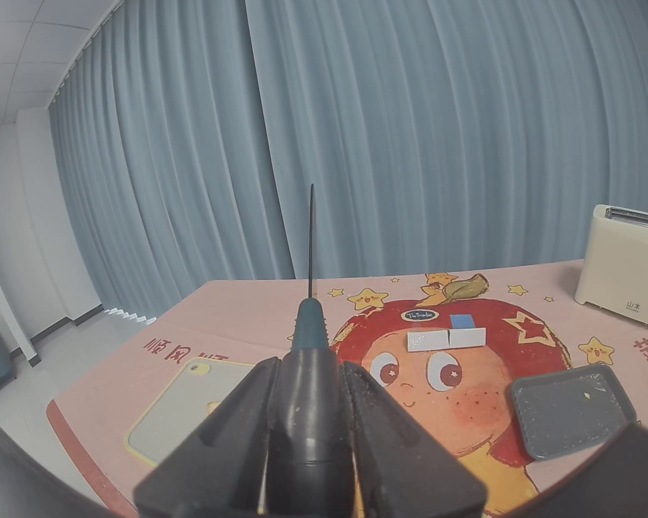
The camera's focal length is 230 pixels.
camera to pixel x=486, y=411 distance pls
Roughly is fine.

21 centimetres

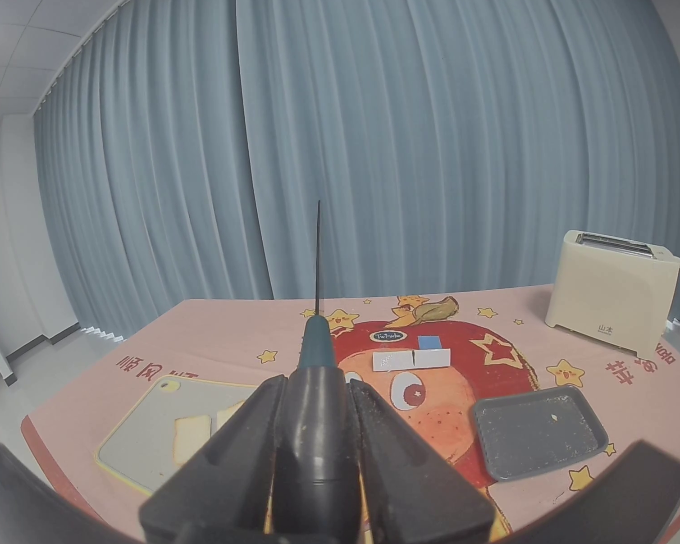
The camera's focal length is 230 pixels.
camera to pixel x=339, y=167 distance pls
Roughly is fine.

91 centimetres

